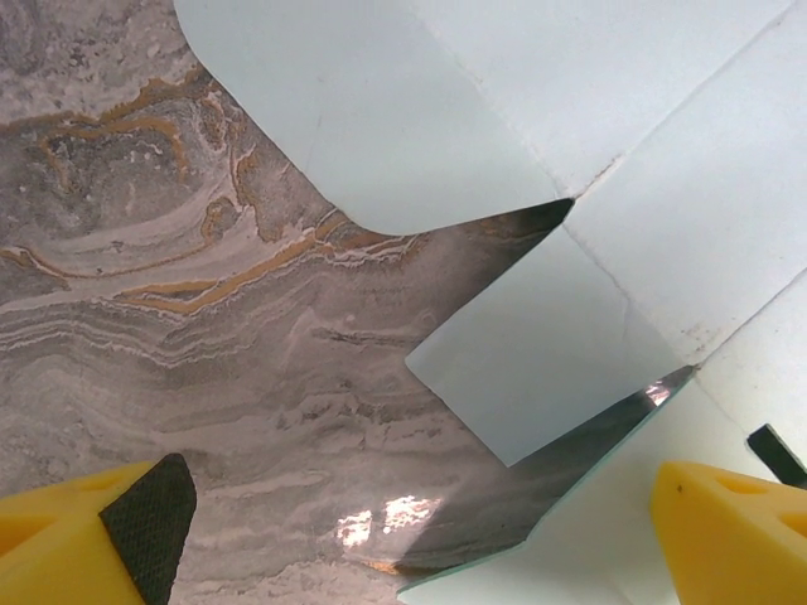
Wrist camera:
Right now, the paper box @ (706, 214) is 76 millimetres from the gripper tips.
